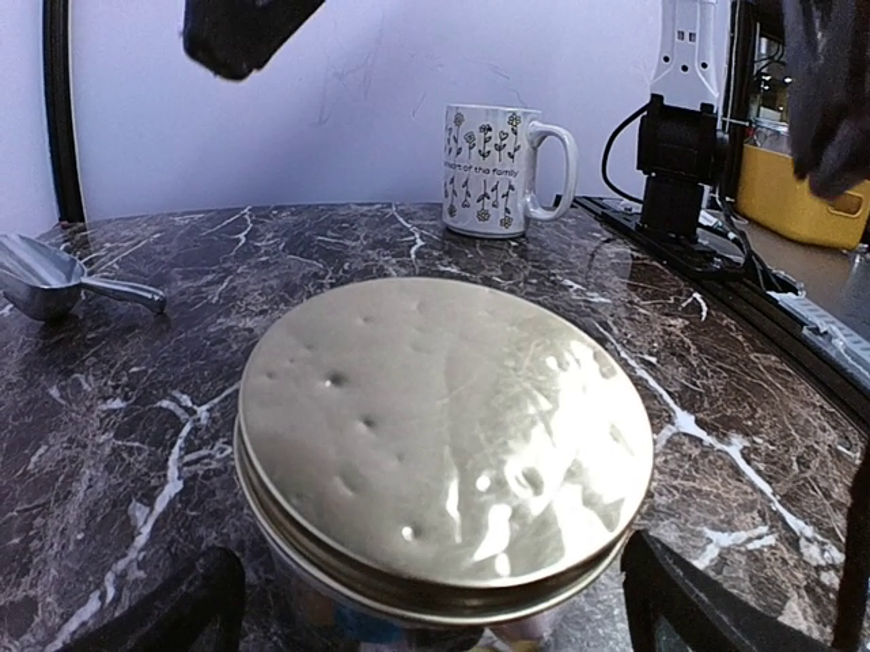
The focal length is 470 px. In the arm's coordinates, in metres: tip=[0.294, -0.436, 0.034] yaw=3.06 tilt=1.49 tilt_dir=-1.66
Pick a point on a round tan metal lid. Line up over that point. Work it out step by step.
Round tan metal lid: pixel (445, 431)
Going straight down, the gripper lands at: (435, 575)
Gap right in the image ≈ 0.000 m
Gap up in the image ≈ 0.005 m
Image right, in the arm's axes = (cos(yaw), sin(yaw)) = (cos(3.06), sin(3.06)) = (-0.997, 0.082)
Image up, in the arm's axes = (-sin(yaw), cos(yaw)) = (-0.082, -0.997)
Move = gap right × image right + gap up × image up = 0.000 × (-0.997, 0.082) + 0.005 × (-0.082, -0.997) = (0.000, -0.005) m
New position = tip + move = (0.294, -0.436) + (0.000, -0.005) = (0.294, -0.441) m
Distance to move = √(0.000² + (-0.005)²) = 0.005 m
Lined up to begin with (within 0.02 m)? 0.005 < 0.02, so yes
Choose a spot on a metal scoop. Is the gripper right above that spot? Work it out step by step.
Metal scoop: pixel (34, 268)
Going straight down, the gripper lands at: (435, 575)
Gap right in the image ≈ -0.283 m
Gap up in the image ≈ 0.184 m
Image right, in the arm's axes = (cos(yaw), sin(yaw)) = (cos(3.06), sin(3.06)) = (-0.997, 0.082)
Image up, in the arm's axes = (-sin(yaw), cos(yaw)) = (-0.082, -0.997)
Move = gap right × image right + gap up × image up = -0.283 × (-0.997, 0.082) + 0.184 × (-0.082, -0.997) = (0.267, -0.207) m
New position = tip + move = (0.294, -0.436) + (0.267, -0.207) = (0.561, -0.643) m
Distance to move = √(0.267² + (-0.207)²) = 0.338 m
Lined up (within 0.02 m)? 0.338 ≥ 0.02, so no
